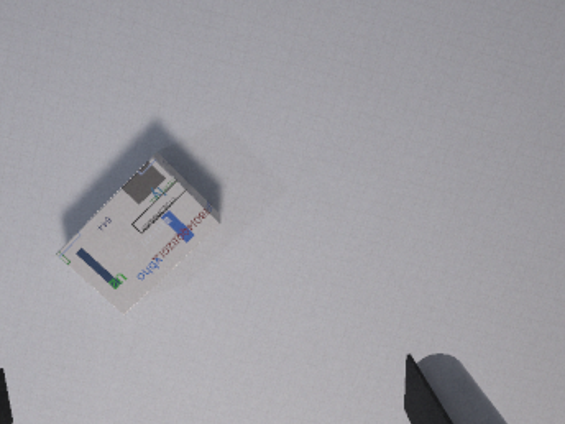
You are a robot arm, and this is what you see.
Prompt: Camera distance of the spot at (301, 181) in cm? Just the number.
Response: 33.7

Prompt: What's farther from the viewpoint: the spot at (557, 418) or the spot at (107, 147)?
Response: spot at (557, 418)

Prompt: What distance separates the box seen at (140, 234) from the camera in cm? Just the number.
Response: 30.9

